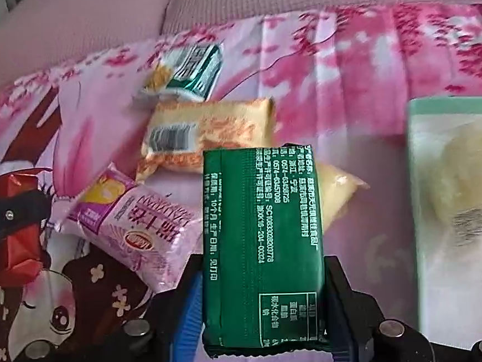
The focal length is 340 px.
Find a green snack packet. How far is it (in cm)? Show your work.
Pixel: (262, 243)
Edges: (202, 254), (322, 247)
Span in the image = √((322 − 202)² + (254 − 247)²) = 120 px
True span ≈ 3.9 cm
Depth = focal length × true span ÷ span in the image = 340 × 3.9 ÷ 120 = 11.1 cm
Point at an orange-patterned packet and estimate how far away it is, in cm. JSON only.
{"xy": [206, 132], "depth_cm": 21.0}
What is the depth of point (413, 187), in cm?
15.9
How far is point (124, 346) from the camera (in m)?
0.07
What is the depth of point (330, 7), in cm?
32.4
